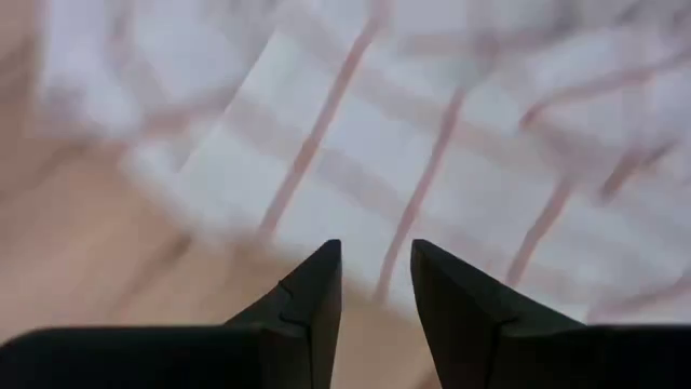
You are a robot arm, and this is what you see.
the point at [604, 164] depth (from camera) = 22 cm
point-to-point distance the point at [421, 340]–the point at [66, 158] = 22 cm
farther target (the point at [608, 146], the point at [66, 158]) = The point at [608, 146]
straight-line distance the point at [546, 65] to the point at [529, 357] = 24 cm
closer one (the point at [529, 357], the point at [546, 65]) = The point at [529, 357]
